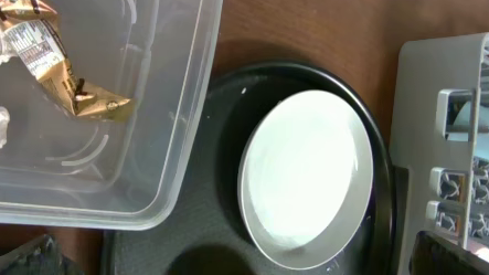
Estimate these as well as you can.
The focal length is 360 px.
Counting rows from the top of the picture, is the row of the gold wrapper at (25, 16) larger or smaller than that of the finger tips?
Smaller
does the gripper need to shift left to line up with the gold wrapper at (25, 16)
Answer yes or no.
Yes
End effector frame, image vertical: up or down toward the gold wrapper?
Up
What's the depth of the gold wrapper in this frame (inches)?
8.5 inches
